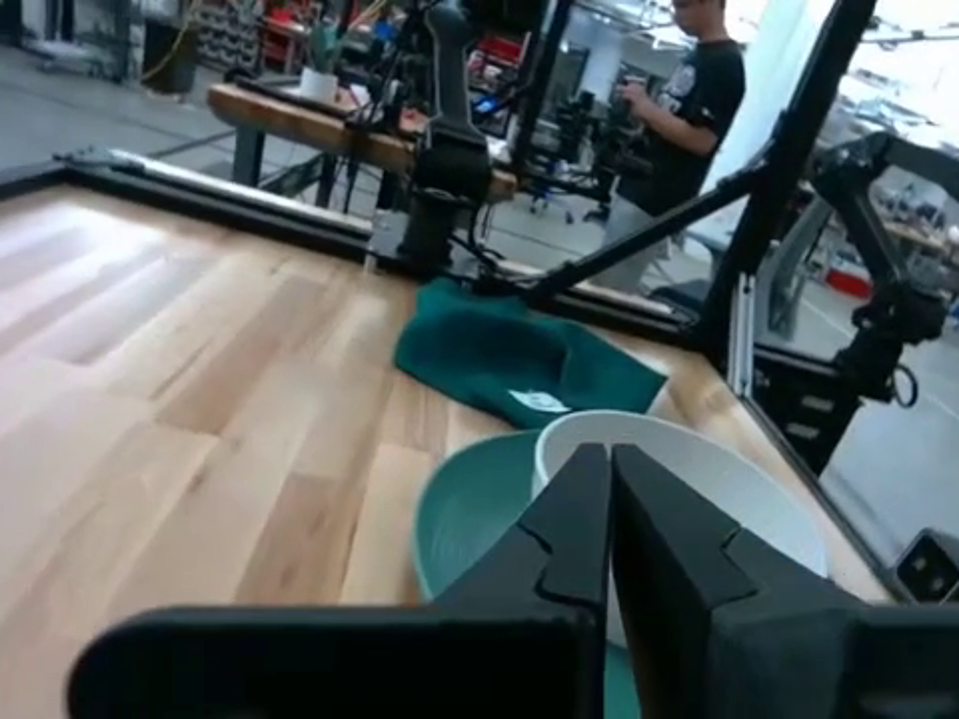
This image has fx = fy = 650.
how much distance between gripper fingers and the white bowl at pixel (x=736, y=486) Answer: ~0.291 metres.
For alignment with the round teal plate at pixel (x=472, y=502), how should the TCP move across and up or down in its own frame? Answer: 0.061 metres to the left; 0.146 metres down.
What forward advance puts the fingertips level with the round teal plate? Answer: ~0.227 metres.
